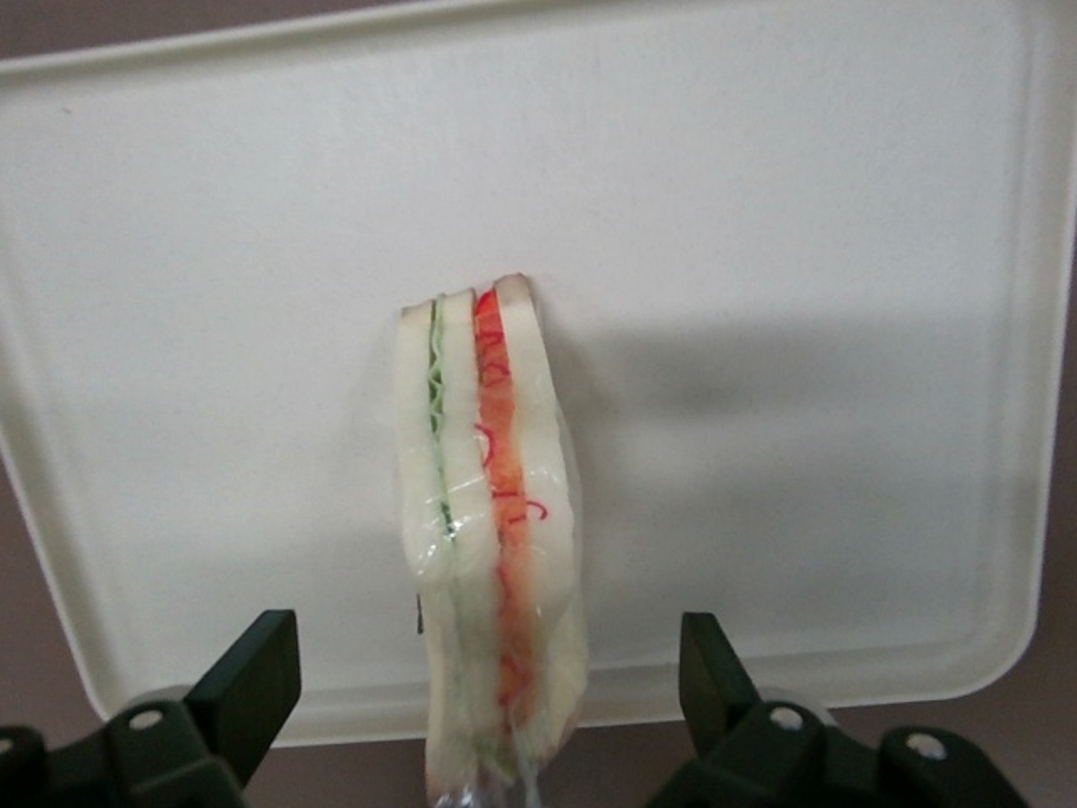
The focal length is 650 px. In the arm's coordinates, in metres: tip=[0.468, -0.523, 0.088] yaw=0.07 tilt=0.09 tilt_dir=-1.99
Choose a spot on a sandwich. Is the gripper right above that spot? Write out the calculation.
Sandwich: at (488, 504)
Going straight down, the gripper lands at: (499, 598)
Gap right in the picture ≈ -0.003 m
Gap up in the picture ≈ 0.022 m
Picture right, in the arm's axes = (cos(yaw), sin(yaw)) = (cos(0.07), sin(0.07)) = (0.998, 0.070)
Picture up, in the arm's axes = (-sin(yaw), cos(yaw)) = (-0.070, 0.998)
Move = gap right × picture right + gap up × picture up = -0.003 × (0.998, 0.070) + 0.022 × (-0.070, 0.998) = (-0.005, 0.022) m
Target = tip + move = (0.468, -0.523) + (-0.005, 0.022) = (0.463, -0.501) m
Distance to move = √((-0.005)² + 0.022²) = 0.023 m
Lined up (within 0.02 m)? 0.023 ≥ 0.02, so no
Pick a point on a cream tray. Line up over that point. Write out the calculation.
Cream tray: at (808, 255)
Going straight down, the gripper lands at: (499, 598)
Gap right in the picture ≈ 0.101 m
Gap up in the picture ≈ 0.087 m
Picture right, in the arm's axes = (cos(yaw), sin(yaw)) = (cos(0.07), sin(0.07)) = (0.998, 0.070)
Picture up, in the arm's axes = (-sin(yaw), cos(yaw)) = (-0.070, 0.998)
Move = gap right × picture right + gap up × picture up = 0.101 × (0.998, 0.070) + 0.087 × (-0.070, 0.998) = (0.095, 0.094) m
Target = tip + move = (0.468, -0.523) + (0.095, 0.094) = (0.563, -0.429) m
Distance to move = √(0.095² + 0.094²) = 0.134 m
Lined up to begin with (within 0.02 m)? 0.134 ≥ 0.02, so no
